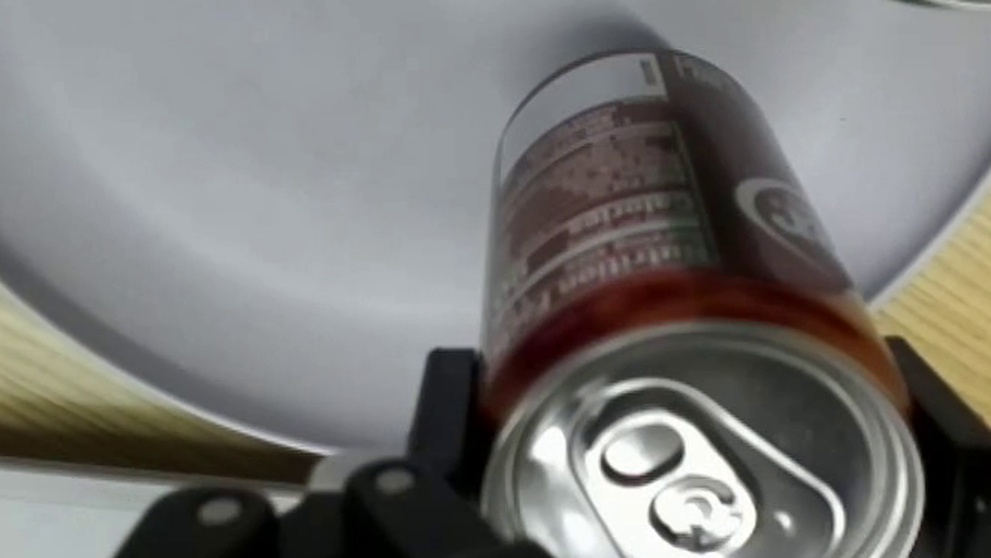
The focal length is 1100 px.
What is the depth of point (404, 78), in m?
0.24
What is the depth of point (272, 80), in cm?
24.4
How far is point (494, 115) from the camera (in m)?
0.24
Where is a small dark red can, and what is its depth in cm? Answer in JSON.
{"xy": [686, 341], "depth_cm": 13.0}
